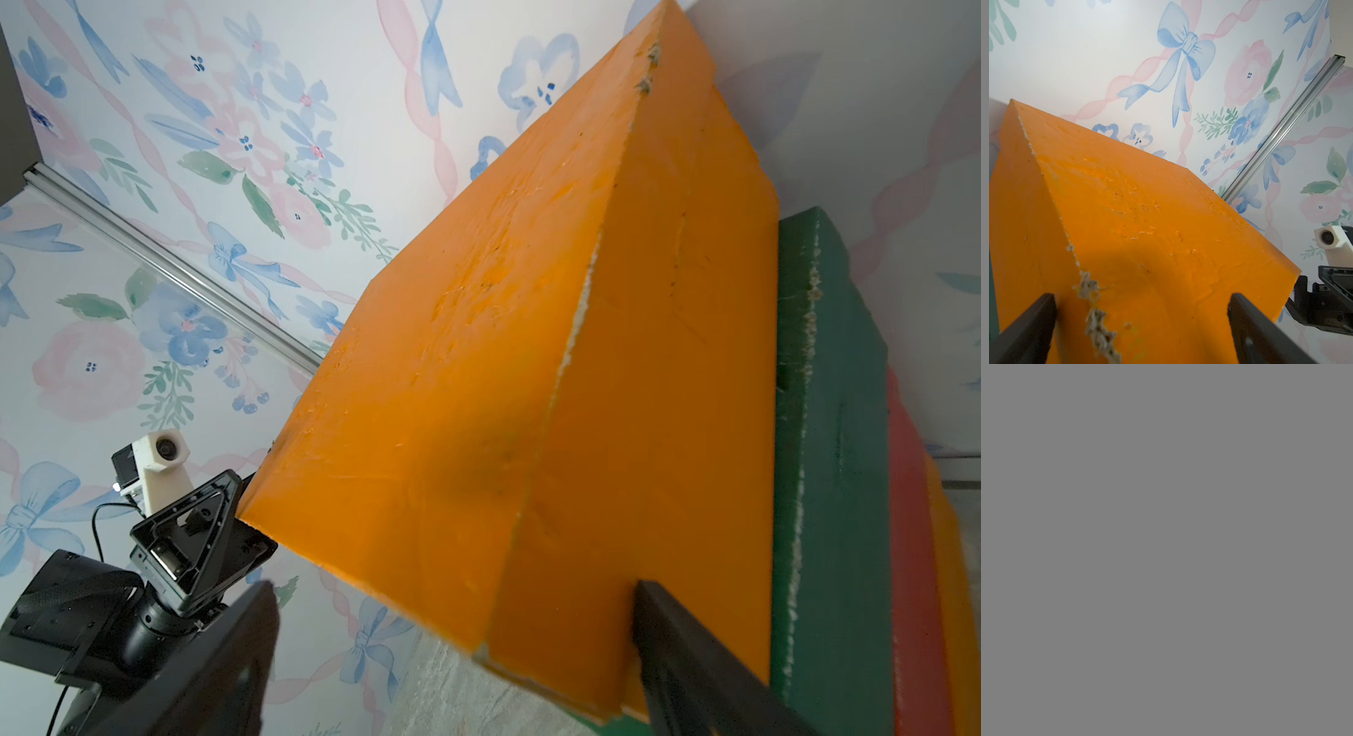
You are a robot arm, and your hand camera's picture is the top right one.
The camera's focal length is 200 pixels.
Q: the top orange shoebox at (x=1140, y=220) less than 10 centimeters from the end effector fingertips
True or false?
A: true
